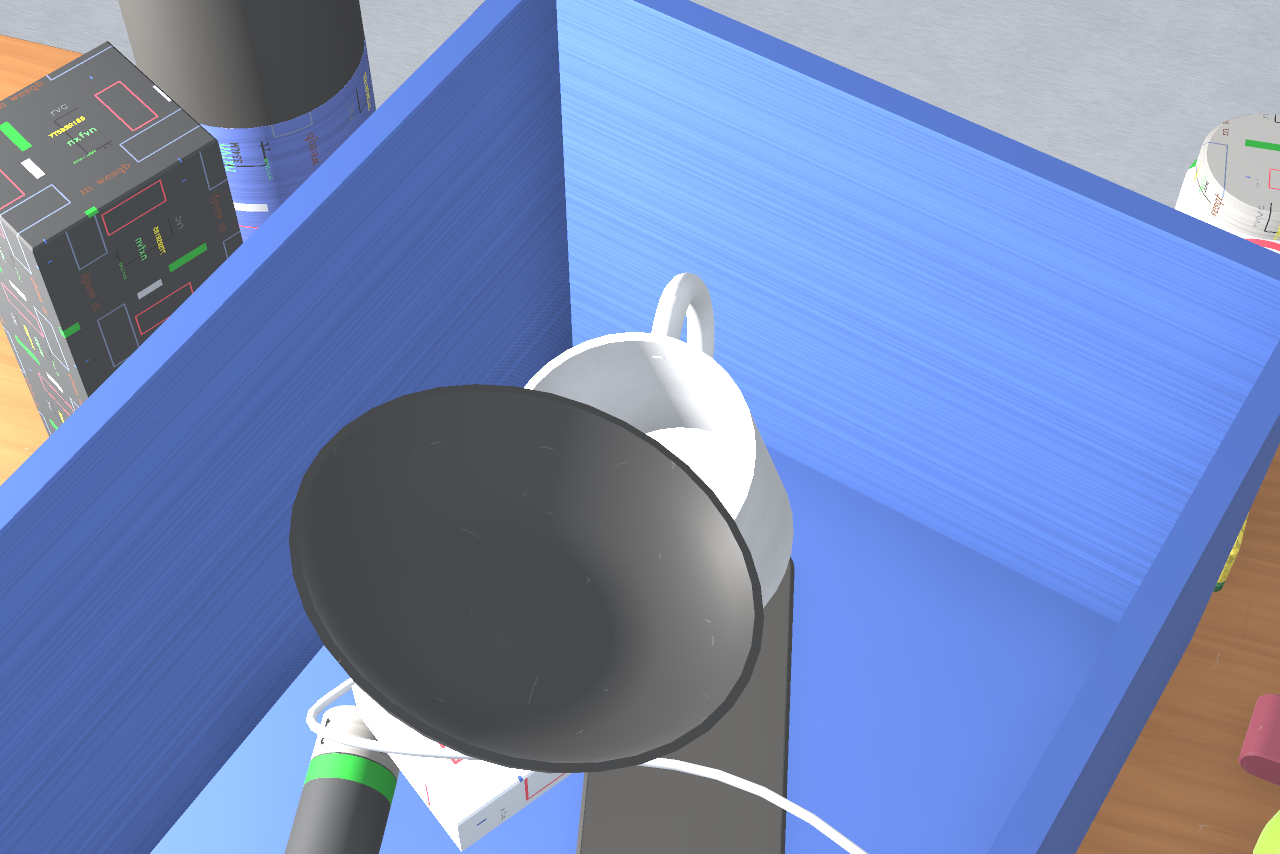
how far between the bowl at (x=526, y=579) and the spot at pixel (x=743, y=241)
Give it in inches. No need to be exact. Write numbers in words.
eight inches
Between the spot at pixel (x=1213, y=666) and the bowl at (x=526, y=579), which is nearer the lens?
the bowl at (x=526, y=579)
Estimate the distance between the camera and the spot at pixel (x=1062, y=545). Give it in inches. No need to be exact. Write numbers in words.
thirty inches
